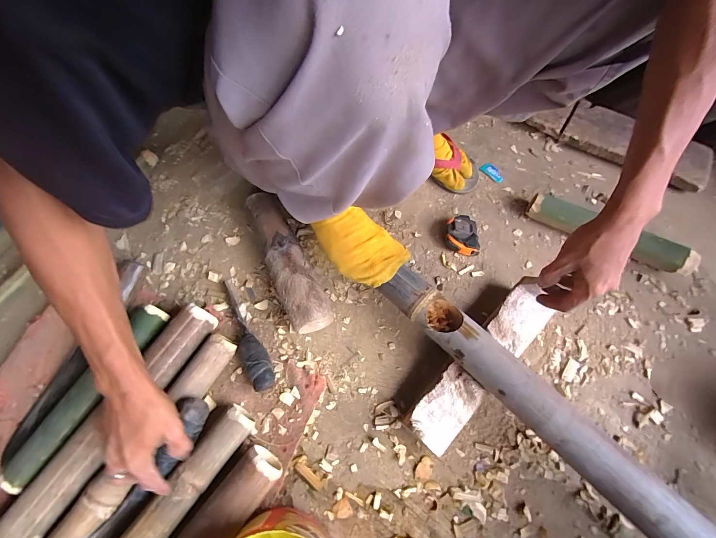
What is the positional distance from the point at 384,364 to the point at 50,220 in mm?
440

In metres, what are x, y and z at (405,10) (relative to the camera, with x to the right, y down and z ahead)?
(0.018, -0.098, 0.124)

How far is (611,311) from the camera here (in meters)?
0.558

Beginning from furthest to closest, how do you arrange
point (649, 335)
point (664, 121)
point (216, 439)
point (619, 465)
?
1. point (649, 335)
2. point (216, 439)
3. point (619, 465)
4. point (664, 121)

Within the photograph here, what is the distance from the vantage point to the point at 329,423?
492 millimetres

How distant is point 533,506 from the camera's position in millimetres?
444

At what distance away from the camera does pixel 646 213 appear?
1.023 feet

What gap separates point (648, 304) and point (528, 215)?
24.8cm

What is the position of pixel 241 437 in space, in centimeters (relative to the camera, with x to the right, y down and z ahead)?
(-16.1, 23.2, 45.1)

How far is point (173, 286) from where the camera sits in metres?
0.575

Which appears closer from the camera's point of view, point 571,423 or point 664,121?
point 664,121

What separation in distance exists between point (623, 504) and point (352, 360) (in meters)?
0.364

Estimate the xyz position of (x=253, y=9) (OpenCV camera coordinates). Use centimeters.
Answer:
(-3.9, -9.8, 12.3)

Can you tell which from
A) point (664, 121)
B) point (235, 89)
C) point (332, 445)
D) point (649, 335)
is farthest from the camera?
point (649, 335)

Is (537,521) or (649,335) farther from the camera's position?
(649,335)

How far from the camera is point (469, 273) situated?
0.584m

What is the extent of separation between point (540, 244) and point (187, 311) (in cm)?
61.7

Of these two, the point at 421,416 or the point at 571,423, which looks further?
the point at 421,416

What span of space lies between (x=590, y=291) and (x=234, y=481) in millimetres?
478

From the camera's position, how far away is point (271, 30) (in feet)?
0.412

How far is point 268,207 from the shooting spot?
0.561m

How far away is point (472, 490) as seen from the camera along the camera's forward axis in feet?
1.488

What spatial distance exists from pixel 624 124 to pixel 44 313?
112.4 cm
